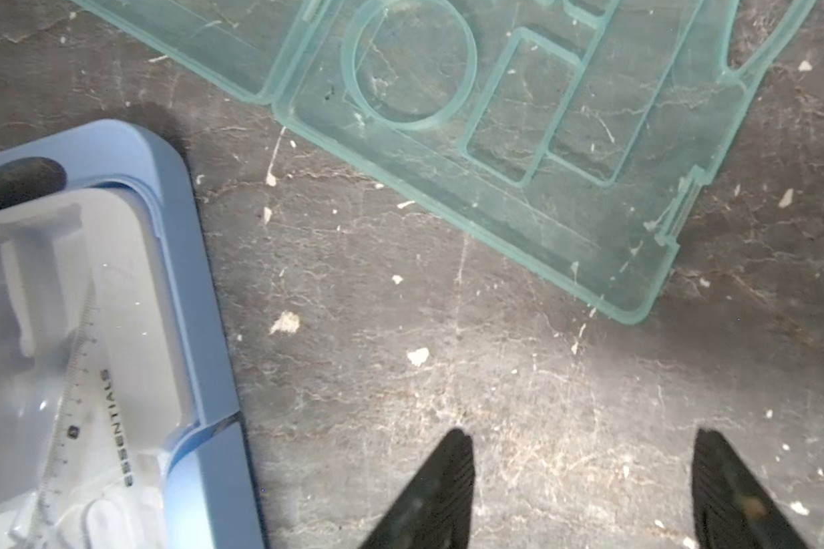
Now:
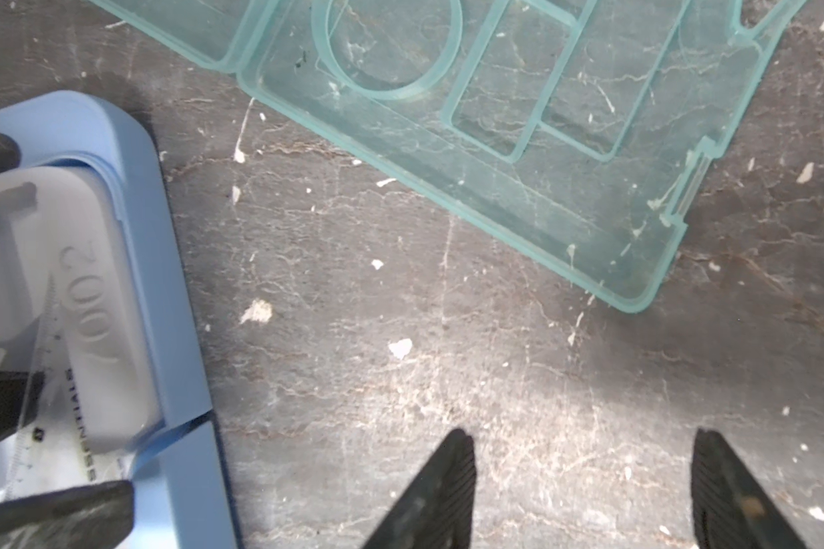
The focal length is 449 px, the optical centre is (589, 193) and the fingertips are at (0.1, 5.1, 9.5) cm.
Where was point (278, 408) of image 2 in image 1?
[304, 412]
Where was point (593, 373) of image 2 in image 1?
[594, 379]
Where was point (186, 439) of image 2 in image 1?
[217, 438]
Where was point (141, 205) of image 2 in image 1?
[177, 224]
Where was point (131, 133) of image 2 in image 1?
[167, 158]
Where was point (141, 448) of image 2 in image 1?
[175, 446]
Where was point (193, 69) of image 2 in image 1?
[230, 100]
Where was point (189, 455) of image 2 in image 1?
[220, 453]
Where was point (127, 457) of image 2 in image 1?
[161, 454]
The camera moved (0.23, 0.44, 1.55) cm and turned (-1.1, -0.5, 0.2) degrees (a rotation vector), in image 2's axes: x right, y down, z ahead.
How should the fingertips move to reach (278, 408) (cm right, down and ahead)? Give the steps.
Same point in image 1: (304, 412)
Lens distortion: small
With the camera's turn undone = (304, 412) rotated by (1.1, 0.5, -0.2) degrees = (313, 401)
Disparity in x = 313 - 278 = 35 px
Pixels from centre = 313 - 589 = -276 px
Depth = (focal length · move right - pixels from centre · move ahead) / disparity = (449 · 0.23 - (-276) · 1.55) / 35 = (103.27 - (-427.8)) / 35 = 531.07 / 35 = 15.2 cm
Right of the camera ≈ -10.5 cm
Down from the camera ≈ 6.8 cm
From the fingertips = (right, down, depth) - fingertips = (-10.5, 6.8, 15.2) - (0.1, 5.1, 9.5) = (-10.6, 1.7, 5.7) cm
Would closing now pinch that exact spot? no
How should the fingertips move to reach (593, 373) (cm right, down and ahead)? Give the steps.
Same point in image 1: (594, 379)
Lens distortion: small
With the camera's turn undone = (594, 379) rotated by (1.1, 0.5, -0.2) degrees = (598, 369)
Disparity in x = 598 - 593 = 5 px, too small to triangulate
Estimated depth ≈ 14.8 cm
Right of the camera ≈ 0.1 cm
Down from the camera ≈ 5.5 cm
From the fingertips = (right, down, depth) - fingertips = (0.1, 5.5, 14.8) - (0.1, 5.1, 9.5) = (0.0, 0.4, 5.3) cm
Would closing now pinch that exact spot? no
